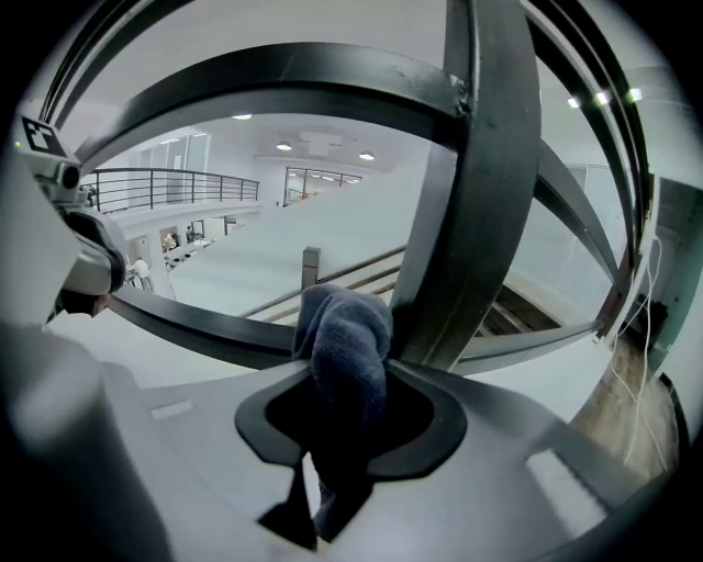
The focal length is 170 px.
Q1. What is the true 3D distance from the surface at (241, 244) to the surface at (276, 283)?
a) 1.1 ft b) 0.4 ft c) 0.6 ft d) 1.8 ft
A1. d

Q2. What is the true 3D distance from the surface at (397, 203) to the surface at (266, 156)?
a) 11.5 ft b) 116.3 ft c) 53.7 ft d) 24.8 ft
A2. d

Q3. What is the true 3D distance from the surface at (326, 218) to the surface at (398, 201)?
a) 3.8 ft b) 2.2 ft
A3. b

Q4. How far from the camera would you say the surface at (397, 203) is?
a) 7.3 ft b) 4.5 ft
A4. b

Q5. What's the range from the camera to the surface at (290, 130)?
a) 10.5 ft b) 15.5 ft
A5. b

Q6. the camera and the surface at (241, 244) more than 2.1 ft apart?
a) No b) Yes
A6. b

Q7. The surface at (398, 201): more than 3.5 ft from the lens or not?
a) Yes b) No
A7. a

Q8. Which of these two is further from the camera: the surface at (266, 156), the surface at (326, 218)?
a) the surface at (266, 156) b) the surface at (326, 218)
A8. a

